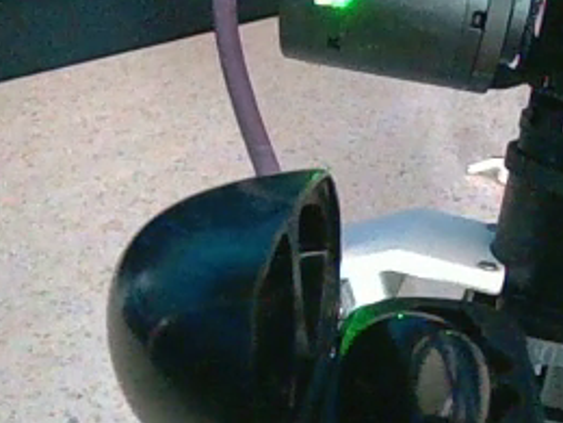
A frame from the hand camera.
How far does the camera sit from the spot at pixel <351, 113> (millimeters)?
598 millimeters.
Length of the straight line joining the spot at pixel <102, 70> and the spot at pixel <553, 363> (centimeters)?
52.9 centimeters.
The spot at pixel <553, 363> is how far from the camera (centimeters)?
20.5 centimeters.
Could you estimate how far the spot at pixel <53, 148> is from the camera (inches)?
22.1 inches.
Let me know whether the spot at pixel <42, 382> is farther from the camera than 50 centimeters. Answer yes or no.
No.
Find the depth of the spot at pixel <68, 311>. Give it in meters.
0.415 meters.
